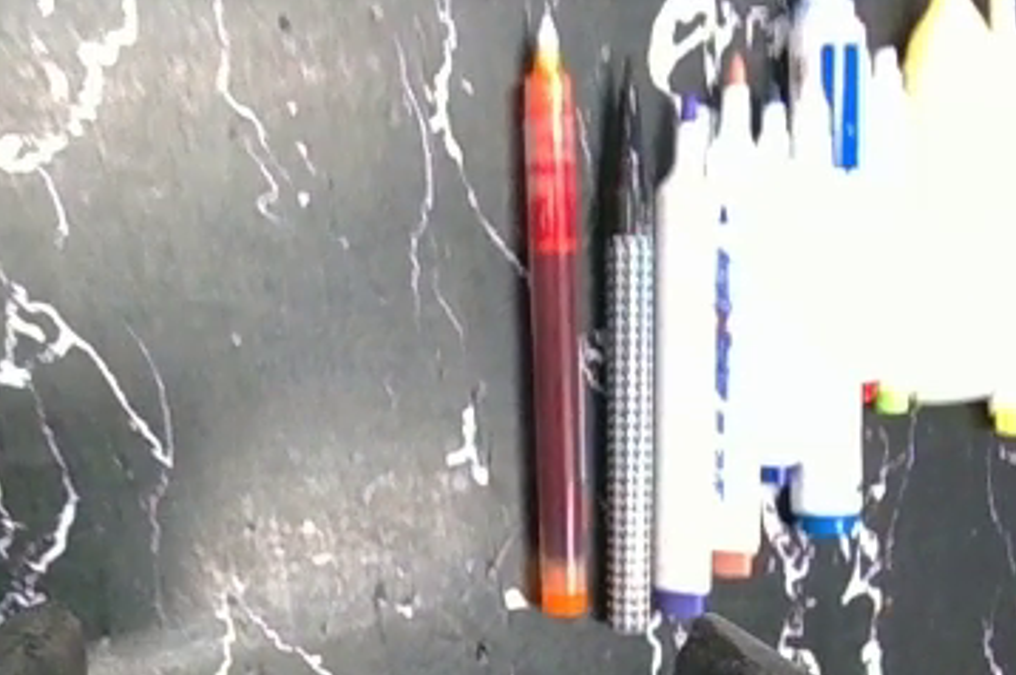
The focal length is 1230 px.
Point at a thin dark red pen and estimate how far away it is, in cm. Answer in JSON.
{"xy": [554, 233], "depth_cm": 24.7}
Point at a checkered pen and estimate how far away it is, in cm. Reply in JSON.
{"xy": [631, 248], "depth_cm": 25.6}
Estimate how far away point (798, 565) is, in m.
0.292
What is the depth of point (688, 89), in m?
0.264
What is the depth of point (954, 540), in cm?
31.1
